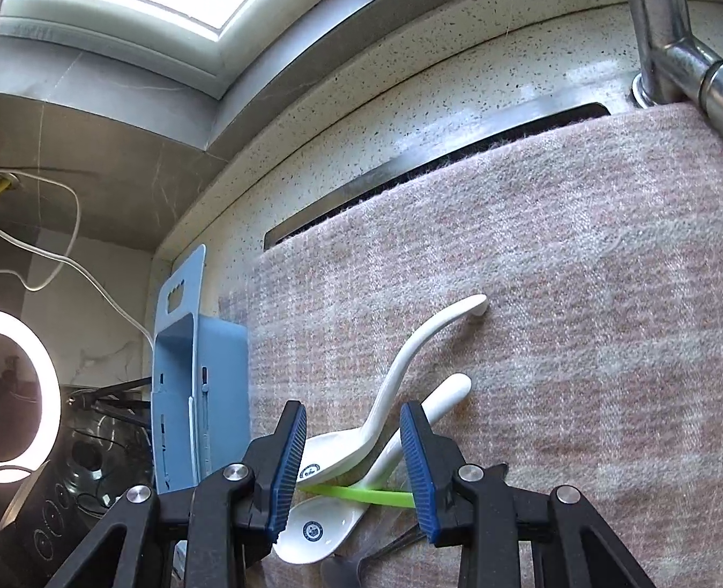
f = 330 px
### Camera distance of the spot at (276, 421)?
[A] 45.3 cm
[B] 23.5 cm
B

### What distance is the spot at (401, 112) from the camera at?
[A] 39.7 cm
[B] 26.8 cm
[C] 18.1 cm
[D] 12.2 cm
B

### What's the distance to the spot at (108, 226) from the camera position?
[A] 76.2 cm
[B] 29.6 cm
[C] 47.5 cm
C

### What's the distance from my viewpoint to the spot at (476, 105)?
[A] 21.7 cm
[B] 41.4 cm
A

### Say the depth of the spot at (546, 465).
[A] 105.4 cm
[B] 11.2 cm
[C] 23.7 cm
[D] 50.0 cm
B

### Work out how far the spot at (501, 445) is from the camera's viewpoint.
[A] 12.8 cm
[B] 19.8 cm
A

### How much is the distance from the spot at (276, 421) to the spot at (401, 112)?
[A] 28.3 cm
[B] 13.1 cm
A

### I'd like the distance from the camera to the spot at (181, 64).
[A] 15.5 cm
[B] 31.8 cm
B

